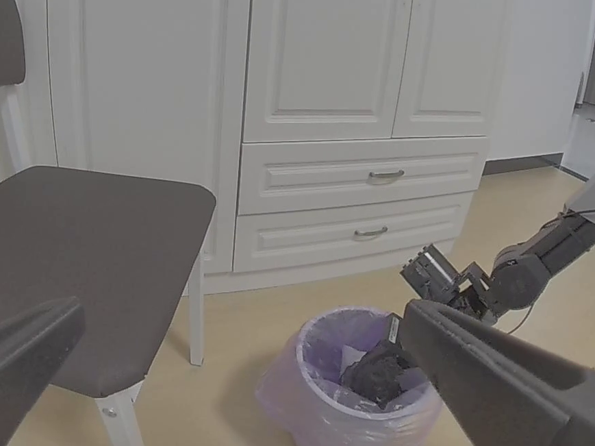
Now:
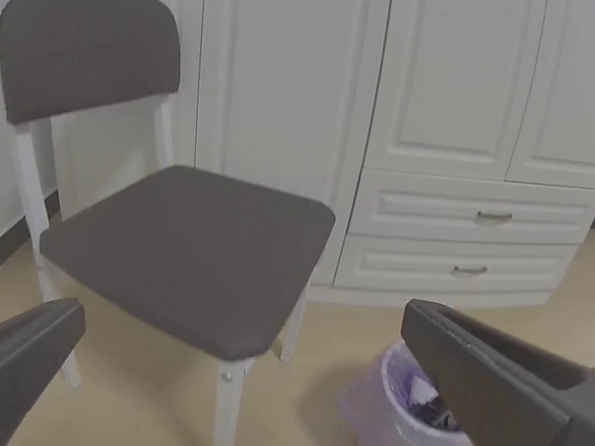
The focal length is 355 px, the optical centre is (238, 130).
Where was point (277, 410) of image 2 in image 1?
[198, 418]
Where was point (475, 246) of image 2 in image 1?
[371, 208]
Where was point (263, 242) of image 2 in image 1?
[131, 240]
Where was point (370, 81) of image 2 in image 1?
[239, 49]
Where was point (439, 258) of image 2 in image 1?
[337, 226]
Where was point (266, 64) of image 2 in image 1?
[123, 39]
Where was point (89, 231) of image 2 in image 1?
out of view
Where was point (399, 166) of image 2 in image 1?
[281, 137]
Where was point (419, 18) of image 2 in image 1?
out of view
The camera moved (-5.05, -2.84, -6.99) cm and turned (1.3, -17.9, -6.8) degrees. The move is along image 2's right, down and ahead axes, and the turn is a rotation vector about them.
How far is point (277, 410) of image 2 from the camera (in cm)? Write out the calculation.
In image 1: (198, 418)
Lens distortion: too large to triangulate
Estimated depth ≈ 63.6 cm
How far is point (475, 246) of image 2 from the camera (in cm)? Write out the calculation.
In image 1: (371, 208)
Lens distortion: too large to triangulate
Estimated depth ≈ 84.8 cm
